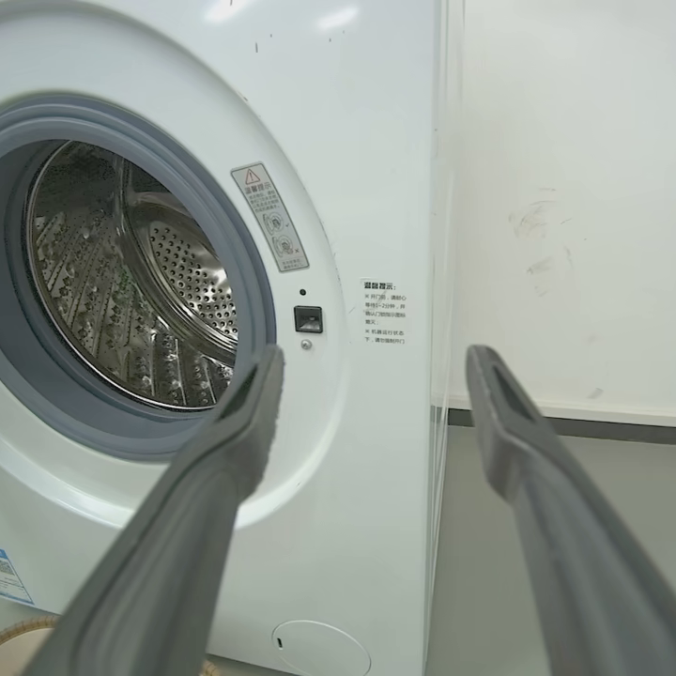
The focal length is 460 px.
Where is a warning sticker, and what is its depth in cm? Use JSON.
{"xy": [251, 176], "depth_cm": 33.5}
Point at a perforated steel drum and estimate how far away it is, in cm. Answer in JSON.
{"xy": [130, 280], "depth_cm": 81.1}
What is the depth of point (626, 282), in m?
0.852
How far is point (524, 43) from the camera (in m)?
0.754
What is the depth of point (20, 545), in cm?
56.5
